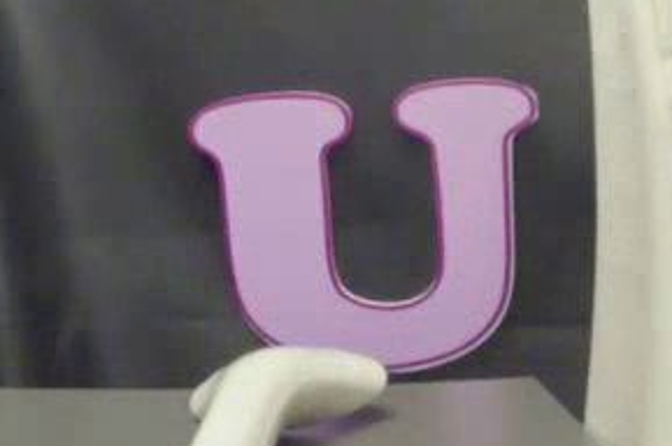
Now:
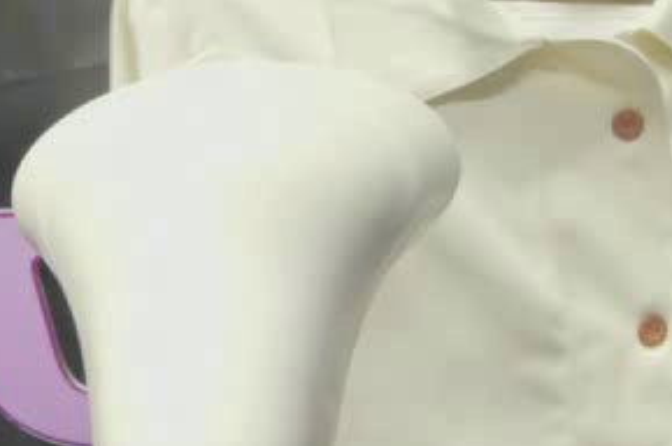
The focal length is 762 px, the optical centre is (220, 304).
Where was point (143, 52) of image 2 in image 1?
out of view
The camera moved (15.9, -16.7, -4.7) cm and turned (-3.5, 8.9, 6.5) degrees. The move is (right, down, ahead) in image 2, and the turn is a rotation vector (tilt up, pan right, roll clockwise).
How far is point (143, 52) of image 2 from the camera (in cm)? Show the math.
Same point in image 1: out of view, so can't triangulate
Depth by eye ≈ 31.8 cm
